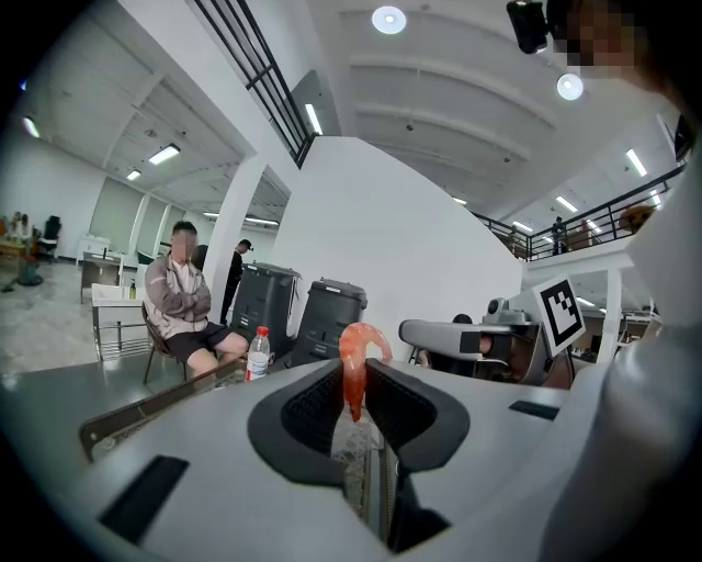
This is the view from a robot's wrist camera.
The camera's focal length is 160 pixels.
Please verify whether the lens is less than 4 meters from point x=438, y=293.

Yep.

Tell me if point x=292, y=238 is beyond 3 meters from the camera.

Nope.

What's the depth of point x=358, y=193 in this frame, in metres? Just the number.

2.32

Along the optical axis, what's the offset from point x=436, y=327 to point x=215, y=293, in metres? Just the number.

1.39

